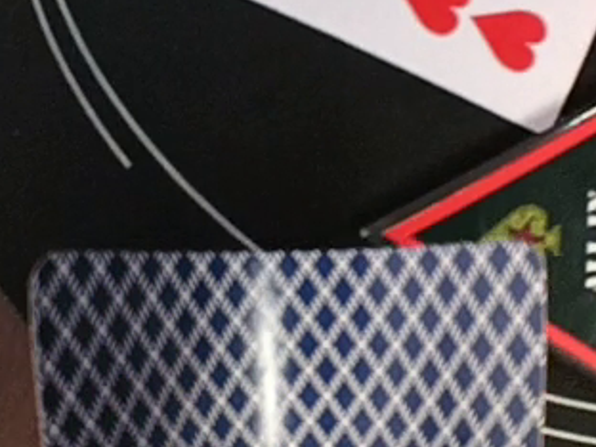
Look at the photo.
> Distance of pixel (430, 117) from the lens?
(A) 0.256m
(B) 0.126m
(B) 0.126m
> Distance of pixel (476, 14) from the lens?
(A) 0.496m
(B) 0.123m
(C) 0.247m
(B) 0.123m
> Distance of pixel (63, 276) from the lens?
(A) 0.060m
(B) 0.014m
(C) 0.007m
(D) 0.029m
(A) 0.060m
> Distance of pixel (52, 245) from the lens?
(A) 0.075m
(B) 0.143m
(B) 0.143m
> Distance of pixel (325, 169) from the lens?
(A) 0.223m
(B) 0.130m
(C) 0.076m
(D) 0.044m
(B) 0.130m
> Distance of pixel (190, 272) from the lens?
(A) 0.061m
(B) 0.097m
(A) 0.061m
